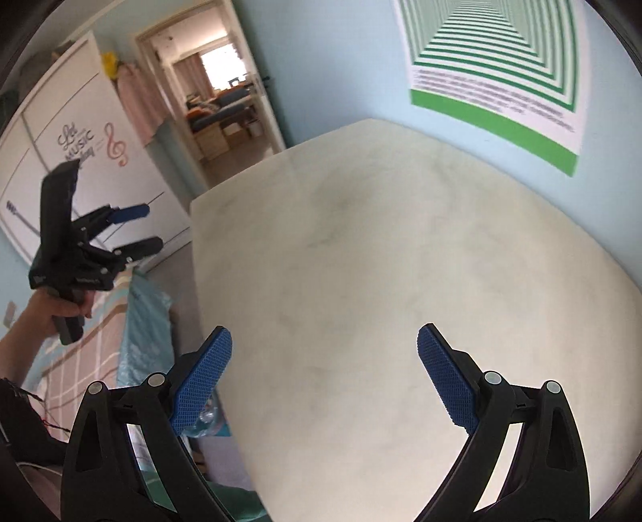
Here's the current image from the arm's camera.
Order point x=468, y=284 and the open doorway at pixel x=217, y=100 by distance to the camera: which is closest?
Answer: point x=468, y=284
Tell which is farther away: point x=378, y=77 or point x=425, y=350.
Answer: point x=378, y=77
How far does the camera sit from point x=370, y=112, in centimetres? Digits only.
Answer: 76.4
